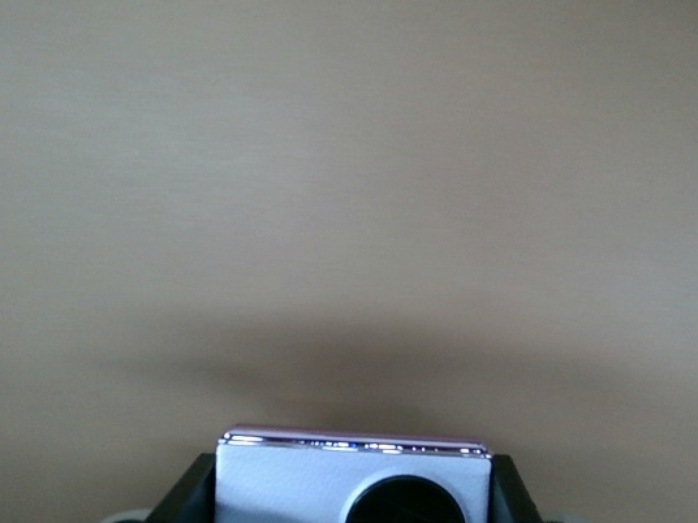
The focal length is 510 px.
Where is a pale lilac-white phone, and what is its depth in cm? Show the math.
Pixel: (354, 510)
Edges: (216, 505), (485, 518)
Size in the image = sqrt((485 - 216)**2 + (518 - 505)**2) = 269 px
Real size ~ 7.2 cm
Distance from the camera = focal length * real size / size in the image = 510 * 7.2 / 269 = 13.7 cm
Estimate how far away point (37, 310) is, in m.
0.206
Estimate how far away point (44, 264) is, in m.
0.205
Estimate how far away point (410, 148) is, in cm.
22.8
